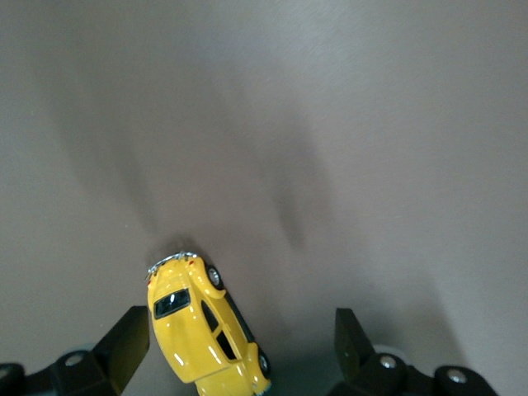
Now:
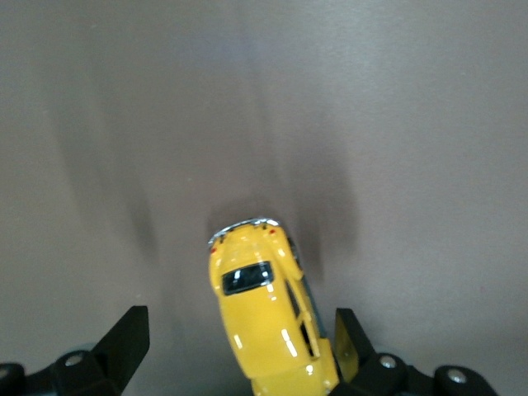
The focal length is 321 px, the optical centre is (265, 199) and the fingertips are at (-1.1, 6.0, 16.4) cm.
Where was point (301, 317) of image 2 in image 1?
[219, 329]
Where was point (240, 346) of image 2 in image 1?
[171, 357]
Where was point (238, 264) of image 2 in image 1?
[164, 293]
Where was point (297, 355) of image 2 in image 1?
[219, 360]
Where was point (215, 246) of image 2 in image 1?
[151, 278]
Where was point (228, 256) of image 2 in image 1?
[158, 287]
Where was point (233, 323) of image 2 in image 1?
[163, 341]
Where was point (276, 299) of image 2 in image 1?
[196, 318]
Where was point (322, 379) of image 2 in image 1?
[247, 376]
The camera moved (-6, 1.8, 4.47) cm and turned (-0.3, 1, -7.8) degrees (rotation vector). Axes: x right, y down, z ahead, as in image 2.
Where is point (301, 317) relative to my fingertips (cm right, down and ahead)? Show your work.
Same point in image 1: (219, 329)
Lens distortion: small
With the camera's turn undone = (219, 329) rotated by (0.3, -1, 7.8) degrees = (196, 320)
Parallax in x = 196 - 301 = -105 px
Pixels from centre = 196 - 265 = -69 px
Depth = (focal length × move right - pixels from centre × move ahead) / parallax = (321 × (-6) - (-69) × 4.47) / (-105) = (-1926 - (-308.43)) / (-105) = -1617.57 / (-105) = 15.4 cm
Right of the camera = (x - centre x) × depth / focal length = (301 - 265) × 15.4 / 321 = 1.7 cm
Down from the camera = (y - centre y) × depth / focal length = (317 - 199) × 15.4 / 321 = 5.7 cm
From the fingertips = (right, down, depth) - fingertips = (1.7, 5.7, 15.4) - (-1.1, 6.0, 16.4) = (2.8, -0.3, -1.0) cm
Between the fingers? maybe
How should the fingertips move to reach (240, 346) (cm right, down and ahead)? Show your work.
Same point in image 1: (171, 357)
Lens distortion: small
With the camera's turn undone = (171, 357) rotated by (0.3, -1, 7.8) degrees = (145, 341)
Parallax in x = 145 - 240 = -95 px
Pixels from centre = 145 - 265 = -120 px
Depth = (focal length × move right - pixels from centre × move ahead) / parallax = (321 × (-6) - (-120) × 4.47) / (-95) = (-1926 - (-536.4)) / (-95) = -1389.6 / (-95) = 14.6 cm
Right of the camera = (x - centre x) × depth / focal length = (240 - 265) × 14.6 / 321 = -1.1 cm
Down from the camera = (y - centre y) × depth / focal length = (346 - 199) × 14.6 / 321 = 6.7 cm
From the fingertips = (right, down, depth) - fingertips = (-1.1, 6.7, 14.6) - (-1.1, 6.0, 16.4) = (0.0, 0.7, -1.8) cm
Between the fingers? yes
